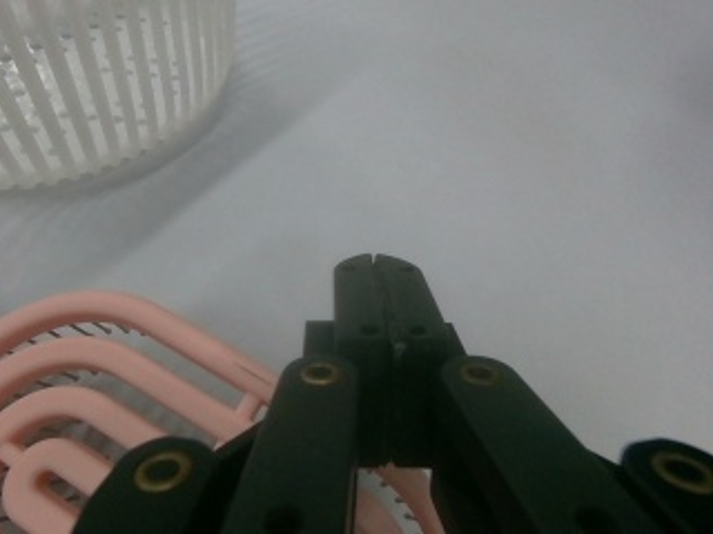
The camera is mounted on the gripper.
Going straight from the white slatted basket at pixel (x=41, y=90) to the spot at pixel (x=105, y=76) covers 1.8cm.
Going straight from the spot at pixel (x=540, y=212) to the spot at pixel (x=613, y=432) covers 8.2cm.
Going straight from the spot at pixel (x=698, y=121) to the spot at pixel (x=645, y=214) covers 8.5cm.
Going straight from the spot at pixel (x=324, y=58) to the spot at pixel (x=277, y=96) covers 3.4cm.
